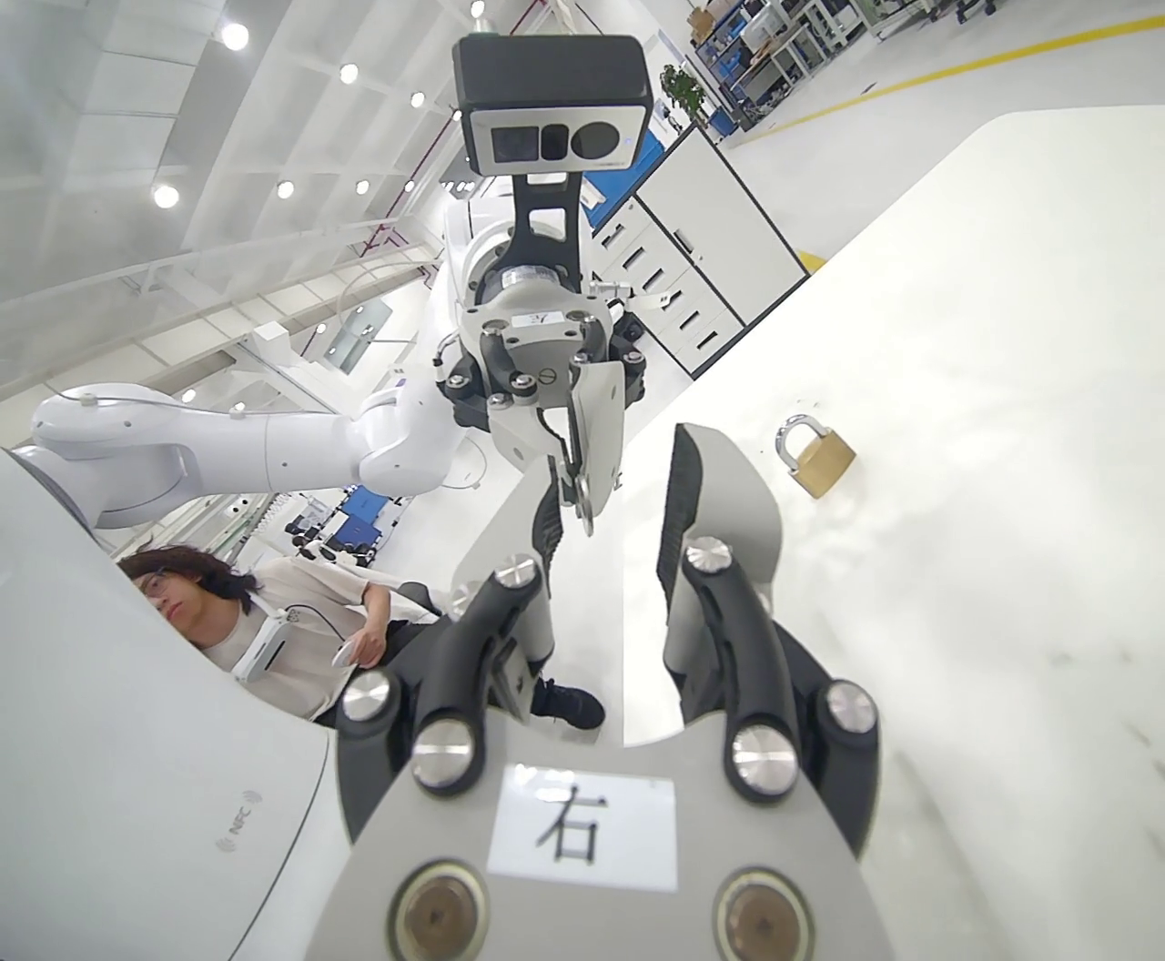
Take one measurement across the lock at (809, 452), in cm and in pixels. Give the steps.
Physical size ≈ 4.1 cm
Endpoints: (790, 472), (832, 431)
Size in the image = sqrt((832 - 790)^2 + (472 - 431)^2) = 59 px
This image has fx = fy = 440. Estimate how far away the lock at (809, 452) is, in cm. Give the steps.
Distance = focal length * physical size / size in the image = 440 * 4.1 / 59 = 30.6 cm
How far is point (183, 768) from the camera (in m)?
0.262
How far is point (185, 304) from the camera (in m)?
4.211
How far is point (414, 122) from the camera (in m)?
5.306
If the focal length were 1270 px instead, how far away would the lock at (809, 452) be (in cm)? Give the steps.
Distance = focal length * physical size / size in the image = 1270 * 4.1 / 59 = 88.3 cm
